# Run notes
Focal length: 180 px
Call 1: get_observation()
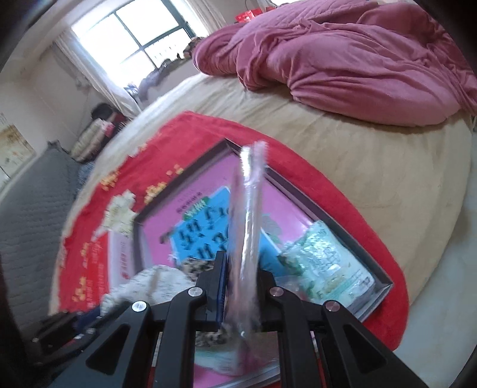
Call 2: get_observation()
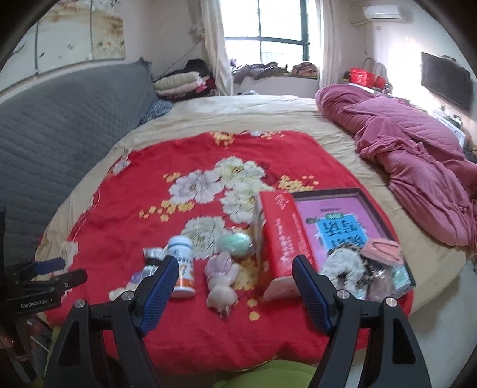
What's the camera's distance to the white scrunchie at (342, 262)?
Depth: 239 mm.

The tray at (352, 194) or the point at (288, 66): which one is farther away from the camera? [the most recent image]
My answer is the point at (288, 66).

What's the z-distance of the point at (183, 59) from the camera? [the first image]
Its depth is about 2023 mm.

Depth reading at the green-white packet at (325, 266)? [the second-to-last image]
Approximately 125 mm.

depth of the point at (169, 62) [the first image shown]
The point at (169, 62) sits about 1988 mm away.

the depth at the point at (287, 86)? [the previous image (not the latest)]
The camera is 400 mm from the point at (287, 86).

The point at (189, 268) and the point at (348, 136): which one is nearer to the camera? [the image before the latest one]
Should be the point at (189, 268).

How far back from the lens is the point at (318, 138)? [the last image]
The camera is 747 mm from the point at (318, 138).

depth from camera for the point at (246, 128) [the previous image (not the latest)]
Somewhere near 326 mm.

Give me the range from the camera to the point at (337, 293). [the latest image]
I'd estimate 75 mm.

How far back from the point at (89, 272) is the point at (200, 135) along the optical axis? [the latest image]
Just about 396 mm.

